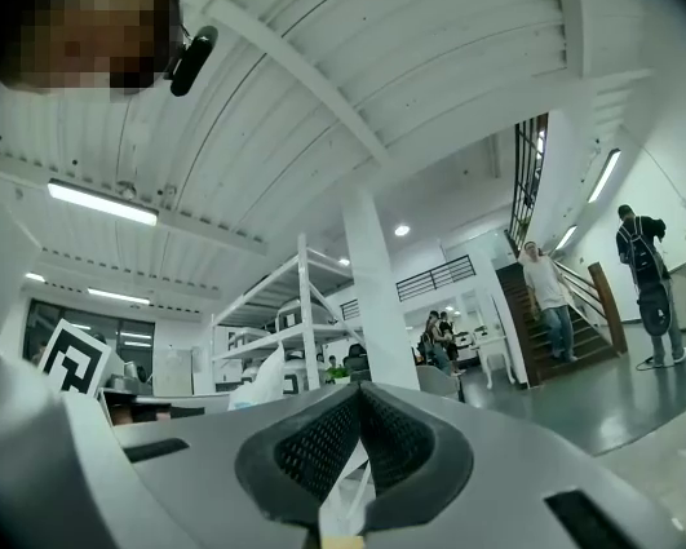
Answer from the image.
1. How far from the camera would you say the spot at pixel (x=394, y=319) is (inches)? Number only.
49.2
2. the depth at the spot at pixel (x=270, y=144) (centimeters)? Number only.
142.2
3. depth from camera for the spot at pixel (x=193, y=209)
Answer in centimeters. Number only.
184.2
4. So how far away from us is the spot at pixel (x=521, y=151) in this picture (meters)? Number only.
2.389
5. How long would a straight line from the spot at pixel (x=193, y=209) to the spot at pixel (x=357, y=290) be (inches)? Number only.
77.7
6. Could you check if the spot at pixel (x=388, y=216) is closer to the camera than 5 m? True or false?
false
